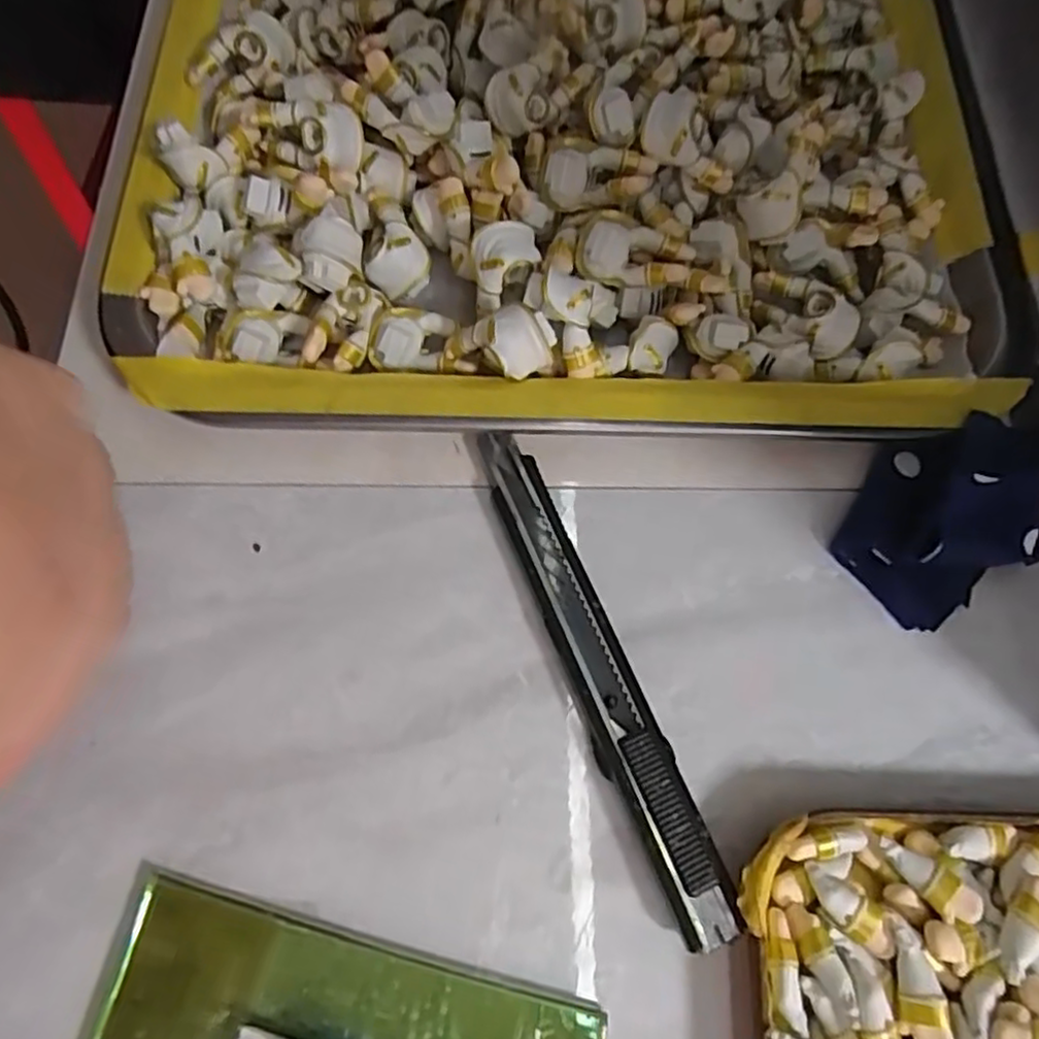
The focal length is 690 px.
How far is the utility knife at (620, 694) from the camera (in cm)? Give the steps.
Opposite edges: (481, 432), (726, 945)
Physical size parallel to the image plane: about 14.5 cm
Size in pixels = sqrt((726 - 481)^2 + (945 - 432)^2) = 569 px
Depth = focal length * physical size / size in pixels = 690 * 14.5 / 569 = 17.6 cm
